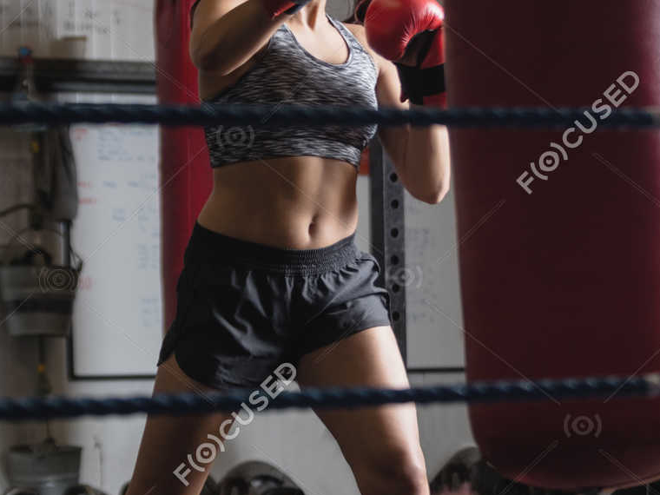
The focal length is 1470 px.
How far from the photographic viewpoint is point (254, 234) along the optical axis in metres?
2.09

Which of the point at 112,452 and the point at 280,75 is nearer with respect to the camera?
the point at 280,75

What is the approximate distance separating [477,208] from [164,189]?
3.06 m

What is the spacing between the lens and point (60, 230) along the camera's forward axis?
5.73 m

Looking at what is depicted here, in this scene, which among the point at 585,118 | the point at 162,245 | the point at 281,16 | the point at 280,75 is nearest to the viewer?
the point at 585,118

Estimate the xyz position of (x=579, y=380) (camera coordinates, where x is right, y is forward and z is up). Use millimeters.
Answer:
(211, 1242, -113)

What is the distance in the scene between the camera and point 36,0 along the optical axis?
5.83 m

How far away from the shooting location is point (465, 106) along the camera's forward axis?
203 centimetres

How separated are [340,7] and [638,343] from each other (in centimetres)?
475

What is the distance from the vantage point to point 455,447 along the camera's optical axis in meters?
6.14

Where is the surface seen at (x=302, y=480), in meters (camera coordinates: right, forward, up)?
(-0.11, 6.06, -0.96)

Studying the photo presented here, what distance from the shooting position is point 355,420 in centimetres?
203

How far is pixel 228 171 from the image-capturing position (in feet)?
6.98

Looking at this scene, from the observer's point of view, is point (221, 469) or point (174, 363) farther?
point (221, 469)

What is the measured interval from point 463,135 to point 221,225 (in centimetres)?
37

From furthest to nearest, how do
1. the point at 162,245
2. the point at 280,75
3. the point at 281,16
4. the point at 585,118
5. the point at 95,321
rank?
the point at 95,321
the point at 162,245
the point at 280,75
the point at 281,16
the point at 585,118

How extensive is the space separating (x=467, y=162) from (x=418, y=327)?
14.3ft

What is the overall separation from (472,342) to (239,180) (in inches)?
16.0

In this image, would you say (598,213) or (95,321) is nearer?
(598,213)

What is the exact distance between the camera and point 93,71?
18.9 ft

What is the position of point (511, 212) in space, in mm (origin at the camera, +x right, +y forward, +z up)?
(239, 1945, 46)

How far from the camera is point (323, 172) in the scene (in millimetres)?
2132

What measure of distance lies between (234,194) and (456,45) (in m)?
0.38
